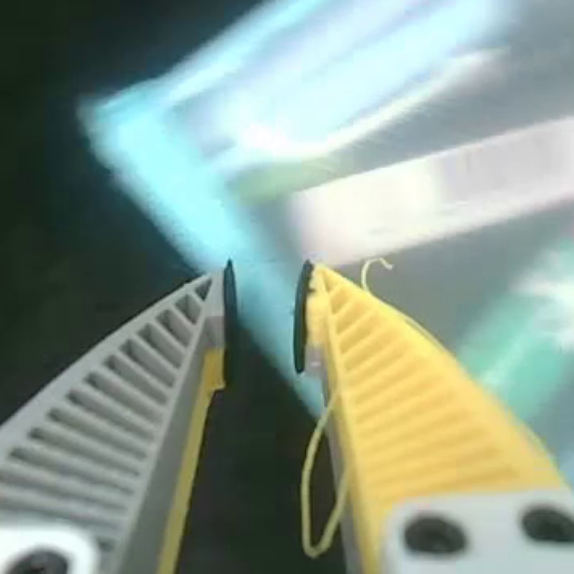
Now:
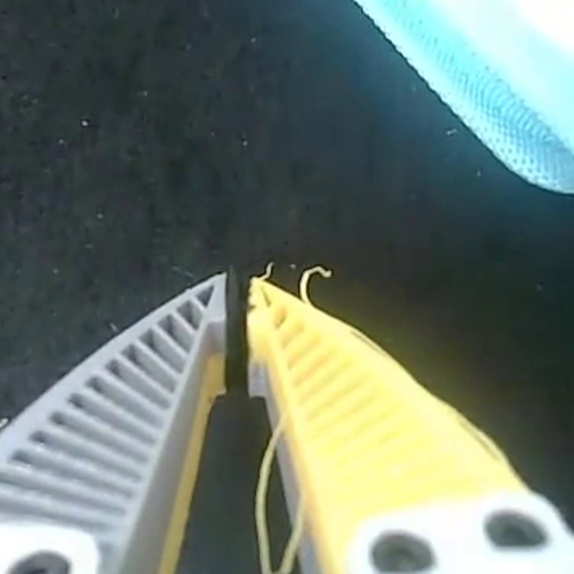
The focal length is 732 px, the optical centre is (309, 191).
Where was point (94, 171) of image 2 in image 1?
hidden
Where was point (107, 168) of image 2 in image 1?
hidden
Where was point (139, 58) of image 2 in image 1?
hidden
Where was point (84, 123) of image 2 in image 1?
hidden
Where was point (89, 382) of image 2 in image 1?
on the gripper
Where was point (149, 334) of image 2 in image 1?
on the gripper
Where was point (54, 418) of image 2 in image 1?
on the gripper
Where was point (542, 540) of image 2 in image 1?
on the gripper
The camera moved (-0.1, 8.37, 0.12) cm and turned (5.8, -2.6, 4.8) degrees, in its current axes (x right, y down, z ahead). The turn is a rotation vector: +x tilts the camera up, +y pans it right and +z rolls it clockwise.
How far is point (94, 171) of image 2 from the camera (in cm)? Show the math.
Same point in image 1: hidden, so can't triangulate
Depth by eye ≈ 14.6 cm
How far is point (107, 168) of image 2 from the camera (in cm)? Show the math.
Same point in image 1: hidden, so can't triangulate
Depth by eye ≈ 14.6 cm
